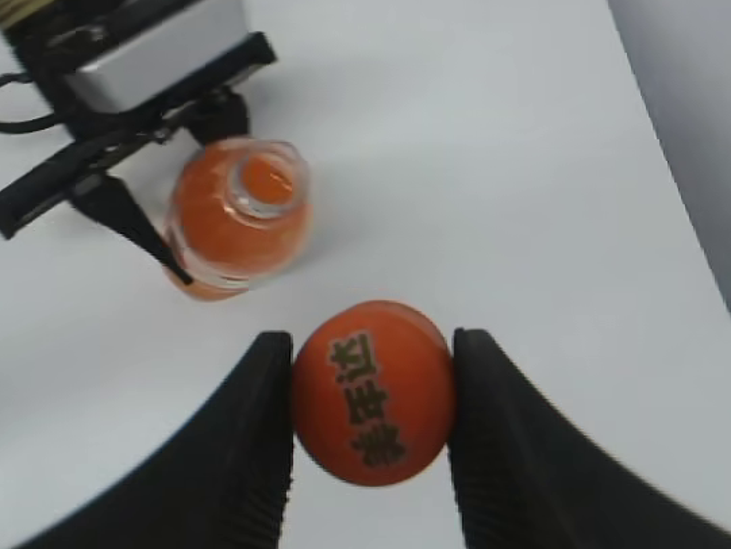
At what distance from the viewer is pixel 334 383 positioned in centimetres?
11.1

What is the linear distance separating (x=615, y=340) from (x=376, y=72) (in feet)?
0.916

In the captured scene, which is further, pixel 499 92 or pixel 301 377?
pixel 499 92

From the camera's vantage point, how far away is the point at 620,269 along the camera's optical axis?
53.0 cm

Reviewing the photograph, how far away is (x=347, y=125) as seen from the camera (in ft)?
1.589

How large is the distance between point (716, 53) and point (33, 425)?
22.49 inches

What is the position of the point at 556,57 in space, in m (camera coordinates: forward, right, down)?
(0.533, 0.156, -0.177)

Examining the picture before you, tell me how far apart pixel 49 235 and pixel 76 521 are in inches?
15.82

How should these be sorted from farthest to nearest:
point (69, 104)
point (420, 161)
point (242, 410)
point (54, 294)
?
point (420, 161)
point (54, 294)
point (69, 104)
point (242, 410)

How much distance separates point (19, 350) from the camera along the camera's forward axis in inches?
16.51

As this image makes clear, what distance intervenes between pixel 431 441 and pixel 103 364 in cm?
36.6

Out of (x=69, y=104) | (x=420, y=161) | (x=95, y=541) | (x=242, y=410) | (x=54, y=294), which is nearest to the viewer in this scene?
(x=95, y=541)

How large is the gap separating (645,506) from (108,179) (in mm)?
307

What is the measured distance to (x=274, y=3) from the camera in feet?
1.570

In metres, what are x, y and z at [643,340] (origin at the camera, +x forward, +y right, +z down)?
(0.529, 0.222, 0.052)

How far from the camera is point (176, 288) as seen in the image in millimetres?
445

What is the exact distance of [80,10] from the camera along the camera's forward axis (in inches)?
11.36

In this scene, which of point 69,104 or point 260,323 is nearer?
point 69,104

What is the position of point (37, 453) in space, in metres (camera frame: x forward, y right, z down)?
(0.417, -0.199, 0.108)

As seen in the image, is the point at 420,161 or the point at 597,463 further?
the point at 420,161

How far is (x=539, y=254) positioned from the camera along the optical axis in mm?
513

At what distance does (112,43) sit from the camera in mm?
257

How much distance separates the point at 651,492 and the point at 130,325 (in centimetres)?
40.6
